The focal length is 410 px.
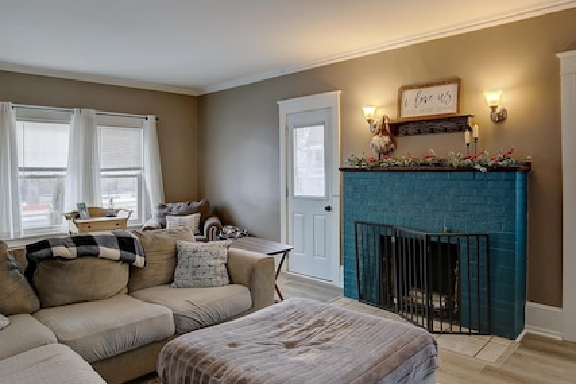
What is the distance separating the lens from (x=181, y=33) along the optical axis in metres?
3.84

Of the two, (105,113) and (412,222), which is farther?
(105,113)

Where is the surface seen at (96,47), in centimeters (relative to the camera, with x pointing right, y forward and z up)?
(-197, 431, 150)

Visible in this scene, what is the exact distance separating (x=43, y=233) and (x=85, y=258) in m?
2.91

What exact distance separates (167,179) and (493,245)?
4764mm

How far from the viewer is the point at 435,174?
3485mm

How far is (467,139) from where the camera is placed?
11.5 feet

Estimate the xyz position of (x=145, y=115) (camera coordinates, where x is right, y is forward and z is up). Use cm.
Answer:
(-208, 609, 113)

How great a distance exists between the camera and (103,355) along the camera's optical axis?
2.43m

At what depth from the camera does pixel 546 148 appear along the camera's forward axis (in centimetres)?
316

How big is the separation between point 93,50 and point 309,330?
3781 millimetres

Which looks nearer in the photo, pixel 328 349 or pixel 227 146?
pixel 328 349

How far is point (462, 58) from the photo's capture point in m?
3.59

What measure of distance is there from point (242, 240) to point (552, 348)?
2885 mm

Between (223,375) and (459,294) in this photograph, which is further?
(459,294)

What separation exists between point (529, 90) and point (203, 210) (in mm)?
4362

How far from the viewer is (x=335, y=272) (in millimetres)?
4717

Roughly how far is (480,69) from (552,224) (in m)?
1.42

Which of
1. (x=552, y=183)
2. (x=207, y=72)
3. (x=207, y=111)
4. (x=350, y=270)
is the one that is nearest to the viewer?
(x=552, y=183)

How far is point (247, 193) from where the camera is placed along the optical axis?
5.87 meters

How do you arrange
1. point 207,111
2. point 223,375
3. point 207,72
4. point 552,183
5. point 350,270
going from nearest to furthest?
1. point 223,375
2. point 552,183
3. point 350,270
4. point 207,72
5. point 207,111

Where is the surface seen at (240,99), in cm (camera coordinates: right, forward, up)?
(-66, 589, 134)

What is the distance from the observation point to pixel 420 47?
152 inches
